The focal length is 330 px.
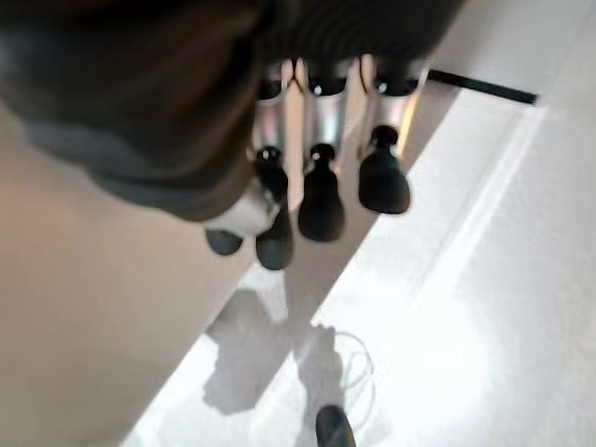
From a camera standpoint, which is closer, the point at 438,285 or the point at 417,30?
the point at 417,30

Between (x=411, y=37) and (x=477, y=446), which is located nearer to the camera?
(x=411, y=37)

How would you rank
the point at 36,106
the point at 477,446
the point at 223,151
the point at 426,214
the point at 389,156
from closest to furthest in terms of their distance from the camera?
the point at 36,106 < the point at 223,151 < the point at 389,156 < the point at 477,446 < the point at 426,214

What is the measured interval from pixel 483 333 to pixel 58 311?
67.0cm

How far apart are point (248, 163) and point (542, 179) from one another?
0.85 meters

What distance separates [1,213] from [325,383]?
60.4 cm

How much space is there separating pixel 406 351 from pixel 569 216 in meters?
0.43

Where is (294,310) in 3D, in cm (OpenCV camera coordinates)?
(-0.7, 18.7, 69.5)

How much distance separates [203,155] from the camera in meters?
0.07

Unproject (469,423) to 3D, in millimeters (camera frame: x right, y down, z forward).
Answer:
(292, 343, 568)

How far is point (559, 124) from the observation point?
2.627 ft

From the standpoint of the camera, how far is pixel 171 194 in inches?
2.73

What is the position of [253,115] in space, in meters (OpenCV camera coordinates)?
(-0.010, -0.025, 0.077)

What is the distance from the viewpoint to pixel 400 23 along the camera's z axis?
0.245ft

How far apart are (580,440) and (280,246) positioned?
707 mm

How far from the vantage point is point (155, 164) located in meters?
0.06

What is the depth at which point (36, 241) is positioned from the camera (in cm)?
16.4

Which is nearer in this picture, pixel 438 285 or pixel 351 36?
pixel 351 36

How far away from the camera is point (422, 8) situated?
0.07 metres

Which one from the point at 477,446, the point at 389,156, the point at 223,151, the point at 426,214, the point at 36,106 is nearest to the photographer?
the point at 36,106

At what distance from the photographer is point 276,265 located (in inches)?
5.21

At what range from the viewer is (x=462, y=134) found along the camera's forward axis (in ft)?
2.74

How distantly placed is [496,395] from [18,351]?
2.241 feet
